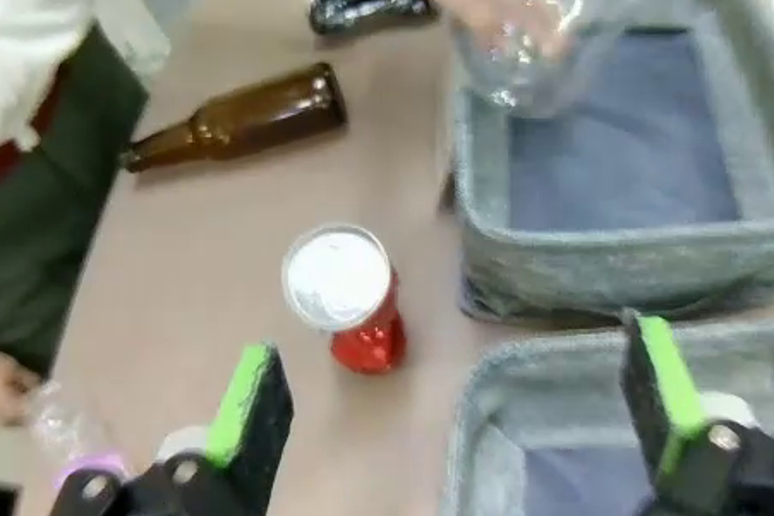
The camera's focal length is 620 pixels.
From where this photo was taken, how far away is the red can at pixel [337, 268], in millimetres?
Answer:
293 millimetres.
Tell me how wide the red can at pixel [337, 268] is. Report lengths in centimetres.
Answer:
4.7 centimetres.
